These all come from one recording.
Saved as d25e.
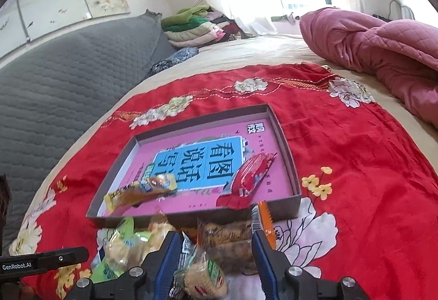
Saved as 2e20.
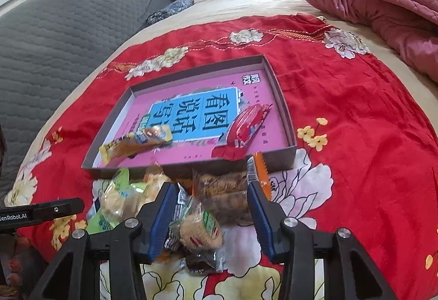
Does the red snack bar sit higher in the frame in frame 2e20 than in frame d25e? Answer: yes
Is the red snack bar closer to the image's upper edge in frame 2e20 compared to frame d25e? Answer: yes
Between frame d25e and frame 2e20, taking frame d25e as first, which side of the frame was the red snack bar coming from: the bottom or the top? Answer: the bottom
